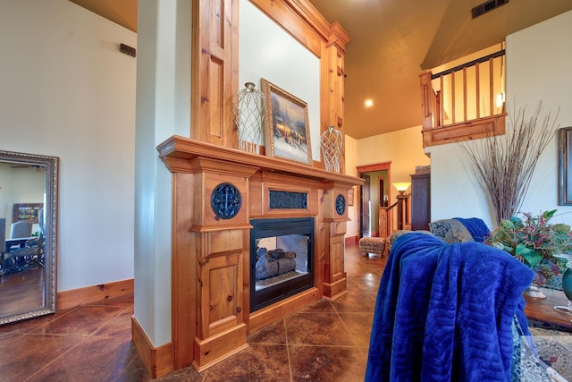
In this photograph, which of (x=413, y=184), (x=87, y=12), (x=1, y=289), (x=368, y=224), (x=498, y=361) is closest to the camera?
(x=498, y=361)

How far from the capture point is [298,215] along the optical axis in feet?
7.13

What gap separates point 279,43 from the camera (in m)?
2.17

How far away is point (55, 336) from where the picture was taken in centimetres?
171

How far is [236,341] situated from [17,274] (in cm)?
212

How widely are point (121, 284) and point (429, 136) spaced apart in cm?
447

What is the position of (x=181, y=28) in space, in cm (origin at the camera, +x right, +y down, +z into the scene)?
(-72, -113, 154)

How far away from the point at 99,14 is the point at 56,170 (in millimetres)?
1733

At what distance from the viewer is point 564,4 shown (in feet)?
8.13

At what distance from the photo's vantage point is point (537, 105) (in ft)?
8.65

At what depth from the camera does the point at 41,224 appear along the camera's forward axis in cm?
207

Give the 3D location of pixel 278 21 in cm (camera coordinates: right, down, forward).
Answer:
(-7, -164, 215)

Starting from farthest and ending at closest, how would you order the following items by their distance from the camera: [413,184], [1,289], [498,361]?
[413,184]
[1,289]
[498,361]

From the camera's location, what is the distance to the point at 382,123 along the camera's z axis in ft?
17.7

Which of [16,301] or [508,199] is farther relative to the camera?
[508,199]

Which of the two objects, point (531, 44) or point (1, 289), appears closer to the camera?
point (1, 289)

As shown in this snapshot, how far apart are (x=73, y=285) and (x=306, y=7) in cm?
374

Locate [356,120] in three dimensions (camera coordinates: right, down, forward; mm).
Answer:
(1701, -1712, 5387)

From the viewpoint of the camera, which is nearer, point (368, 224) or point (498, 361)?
point (498, 361)

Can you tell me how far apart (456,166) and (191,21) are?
3519 millimetres

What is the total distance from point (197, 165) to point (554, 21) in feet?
14.0

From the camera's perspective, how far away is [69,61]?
2248 millimetres

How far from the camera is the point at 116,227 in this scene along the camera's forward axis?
2492 millimetres
